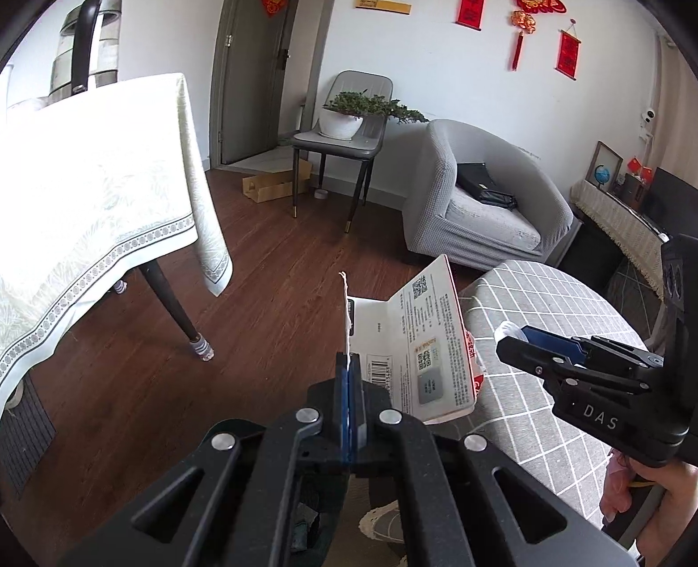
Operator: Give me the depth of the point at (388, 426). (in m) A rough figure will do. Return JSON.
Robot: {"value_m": 0.07}
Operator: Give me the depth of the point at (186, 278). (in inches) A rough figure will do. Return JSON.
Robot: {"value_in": 37}
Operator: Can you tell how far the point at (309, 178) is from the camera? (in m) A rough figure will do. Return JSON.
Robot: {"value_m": 1.65}
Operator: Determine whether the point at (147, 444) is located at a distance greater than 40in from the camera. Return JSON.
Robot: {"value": false}
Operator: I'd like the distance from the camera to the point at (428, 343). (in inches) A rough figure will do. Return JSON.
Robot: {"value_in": 5}
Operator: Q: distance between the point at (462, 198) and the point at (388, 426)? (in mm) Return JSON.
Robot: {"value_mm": 1121}
